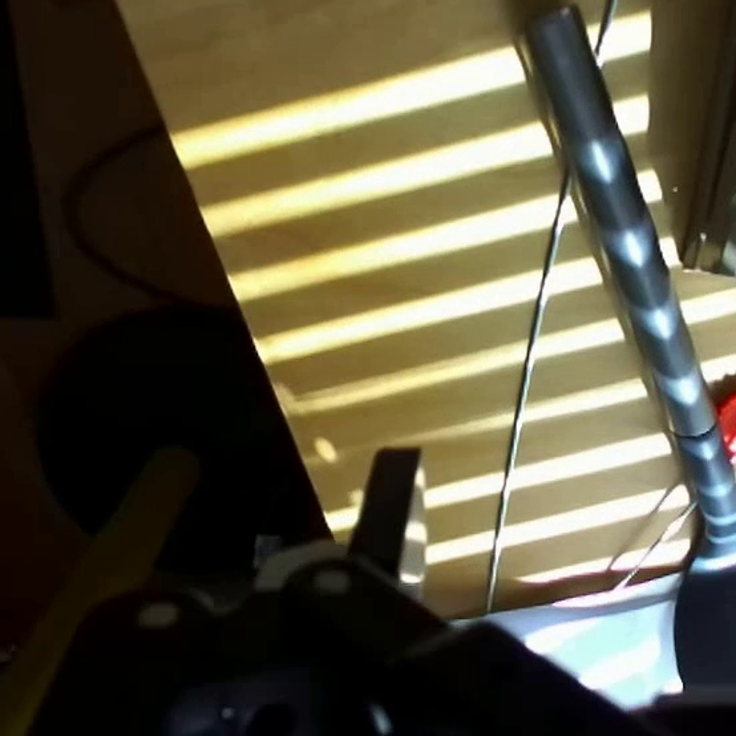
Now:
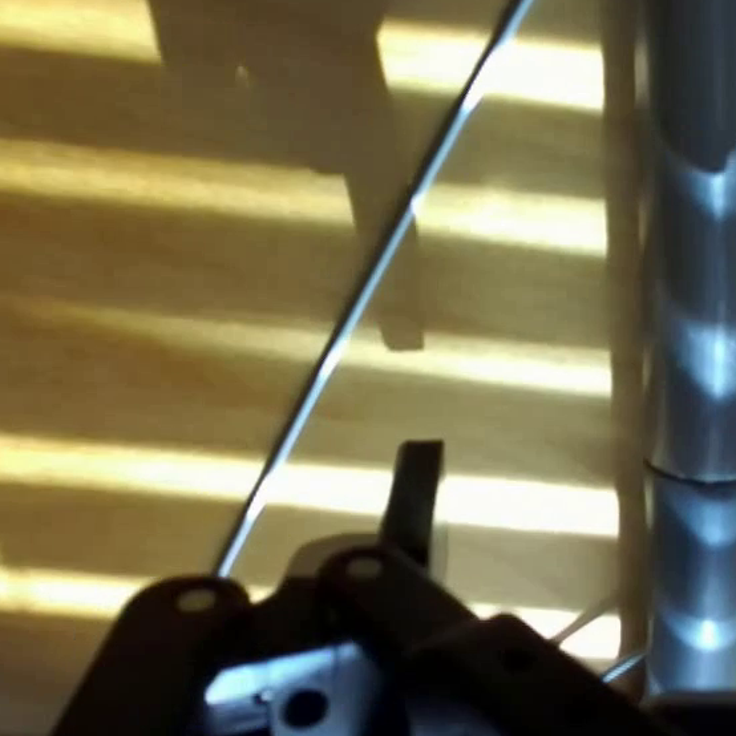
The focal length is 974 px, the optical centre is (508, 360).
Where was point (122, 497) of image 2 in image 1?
[447, 507]
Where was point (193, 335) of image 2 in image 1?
[455, 432]
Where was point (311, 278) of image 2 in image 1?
[498, 392]
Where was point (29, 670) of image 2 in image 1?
[431, 589]
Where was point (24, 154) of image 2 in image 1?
[361, 385]
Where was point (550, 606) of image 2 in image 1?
[650, 491]
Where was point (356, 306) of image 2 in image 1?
[521, 397]
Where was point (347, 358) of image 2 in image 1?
[524, 419]
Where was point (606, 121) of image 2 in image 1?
[604, 285]
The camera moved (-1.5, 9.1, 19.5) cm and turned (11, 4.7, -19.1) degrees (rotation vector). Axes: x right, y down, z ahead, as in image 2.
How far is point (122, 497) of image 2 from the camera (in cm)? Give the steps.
In image 1: (447, 507)
Lens distortion: small
Corrected for the turn = (447, 507) rotated by (-11, -4.7, 19.1) degrees = (283, 662)
Parallax in y = 662 − 497 = 165 px
Pixels from centre = 662 − 360 = 302 px
Depth = (focal length × move down − pixels from centre × move ahead) ÷ parallax = (974 × 9.1 − 302 × 19.5) ÷ 165 = (8863.4 − 5889) ÷ 165 = 2974.4 ÷ 165 = 18.0 cm
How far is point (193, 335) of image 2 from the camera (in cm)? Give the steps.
In image 1: (455, 432)
Lens distortion: small
Corrected for the turn = (455, 432) rotated by (-11, -4.7, 19.1) degrees = (319, 587)
Parallax in y = 587 − 335 = 252 px
Pixels from centre = 587 − 360 = 227 px
Depth = (focal length × move down − pixels from centre × move ahead) ÷ parallax = (974 × 9.1 − 227 × 19.5) ÷ 252 = (8863.4 − 4426.5) ÷ 252 = 4436.9 ÷ 252 = 17.6 cm
